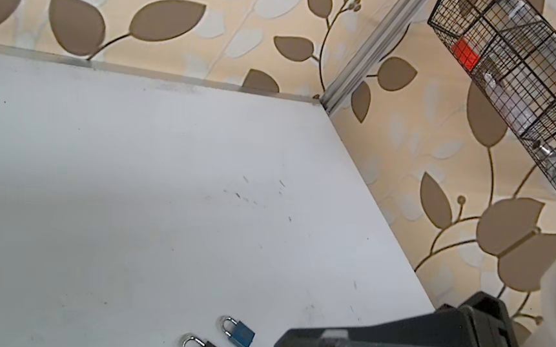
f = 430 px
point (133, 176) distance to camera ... 58 cm
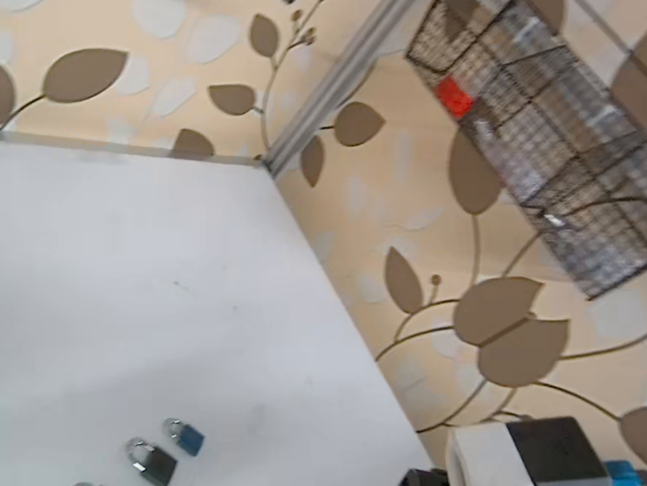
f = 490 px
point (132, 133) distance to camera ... 73 cm
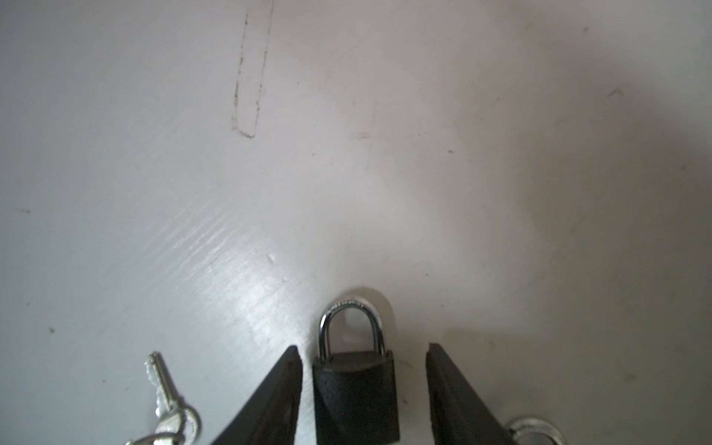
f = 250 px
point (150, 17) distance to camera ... 12 cm
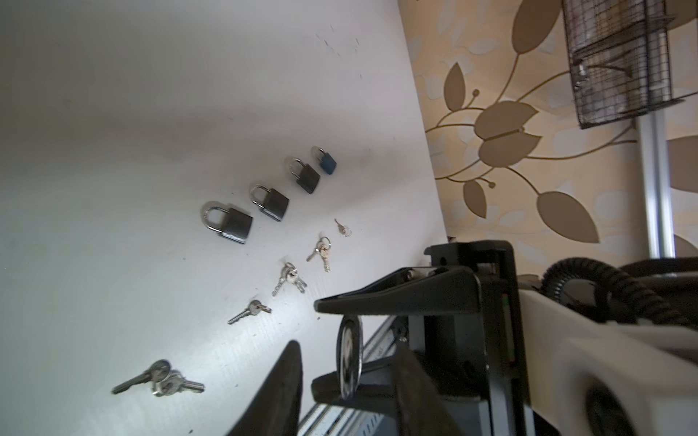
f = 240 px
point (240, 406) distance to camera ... 27 cm
